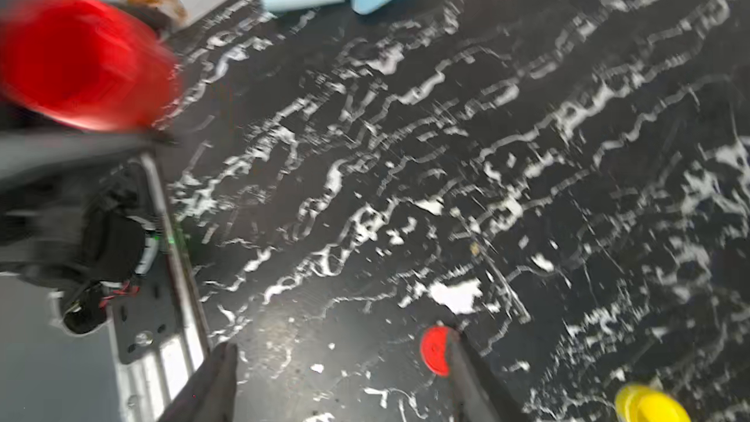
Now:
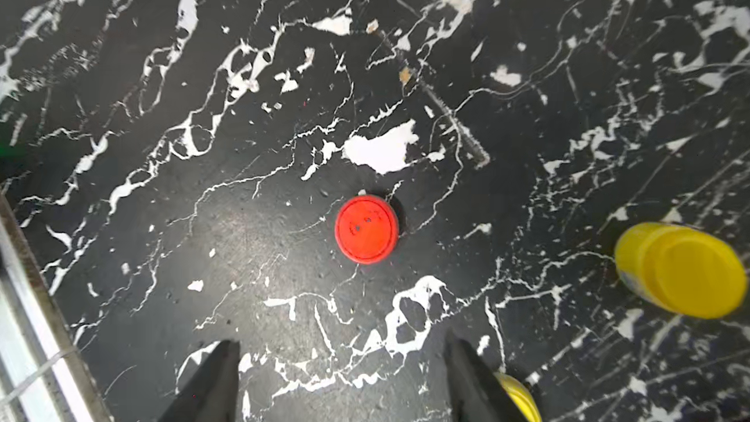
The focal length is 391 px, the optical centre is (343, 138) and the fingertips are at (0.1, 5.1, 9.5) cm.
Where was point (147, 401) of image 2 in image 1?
out of view
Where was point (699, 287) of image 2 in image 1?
out of view
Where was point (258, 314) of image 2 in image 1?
[360, 398]
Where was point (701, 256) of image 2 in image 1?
[669, 413]
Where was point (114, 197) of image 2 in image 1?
[268, 293]
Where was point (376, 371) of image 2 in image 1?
out of view
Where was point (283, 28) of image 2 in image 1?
[397, 202]
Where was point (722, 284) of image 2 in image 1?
out of view
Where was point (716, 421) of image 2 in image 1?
out of view
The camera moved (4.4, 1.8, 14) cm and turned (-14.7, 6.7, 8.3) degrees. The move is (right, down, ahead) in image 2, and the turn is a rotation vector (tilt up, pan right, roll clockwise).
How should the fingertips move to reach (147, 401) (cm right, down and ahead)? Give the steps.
Match in image 1: out of view, so can't triangulate
Estimated depth ≈ 22.9 cm
Right of the camera ≈ -11.5 cm
Down from the camera ≈ 14.4 cm
From the fingertips = (right, down, depth) − fingertips = (-11.5, 14.4, 22.9) − (0.1, 5.1, 9.5) = (-11.6, 9.3, 13.4) cm
Between the fingers? no
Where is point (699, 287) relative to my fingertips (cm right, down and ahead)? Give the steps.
Match in image 1: out of view, so can't triangulate
Estimated depth ≈ 15.1 cm
Right of the camera ≈ 13.8 cm
Down from the camera ≈ 5.4 cm
From the fingertips = (right, down, depth) − fingertips = (13.8, 5.4, 15.1) − (0.1, 5.1, 9.5) = (13.7, 0.3, 5.6) cm
Between the fingers? no
